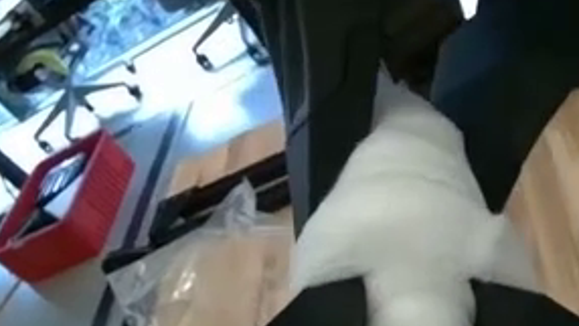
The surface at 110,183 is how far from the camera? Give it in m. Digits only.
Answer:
2.65
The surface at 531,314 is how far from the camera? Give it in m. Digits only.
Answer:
0.08
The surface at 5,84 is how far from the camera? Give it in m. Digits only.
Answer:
3.46
